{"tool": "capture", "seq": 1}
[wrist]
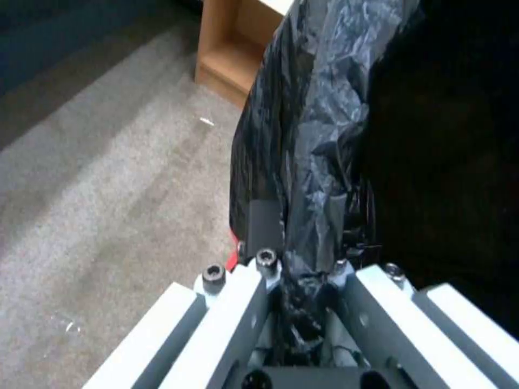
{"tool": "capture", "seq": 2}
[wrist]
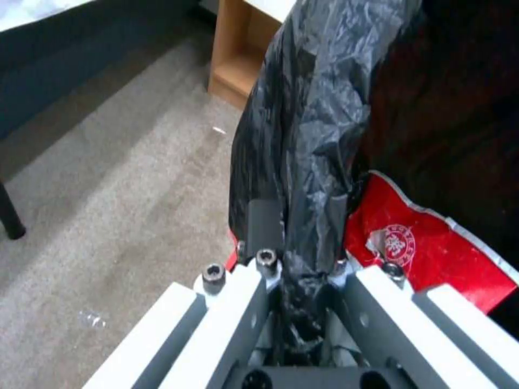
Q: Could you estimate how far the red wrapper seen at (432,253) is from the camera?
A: 9.2 in.
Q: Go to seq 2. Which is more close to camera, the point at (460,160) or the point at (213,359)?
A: The point at (213,359).
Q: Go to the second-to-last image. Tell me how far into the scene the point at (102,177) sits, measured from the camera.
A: 24.5 in.
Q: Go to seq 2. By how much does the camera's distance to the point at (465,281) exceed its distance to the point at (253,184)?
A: 3.1 in.
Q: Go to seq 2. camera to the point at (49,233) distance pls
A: 21.6 in.
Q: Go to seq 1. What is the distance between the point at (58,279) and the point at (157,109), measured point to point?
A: 17.7 in.
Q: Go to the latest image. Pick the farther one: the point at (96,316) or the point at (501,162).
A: The point at (96,316).
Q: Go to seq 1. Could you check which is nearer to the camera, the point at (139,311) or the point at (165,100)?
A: The point at (139,311).
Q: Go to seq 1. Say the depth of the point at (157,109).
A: 31.5 in.
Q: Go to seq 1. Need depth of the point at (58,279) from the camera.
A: 19.0 in.
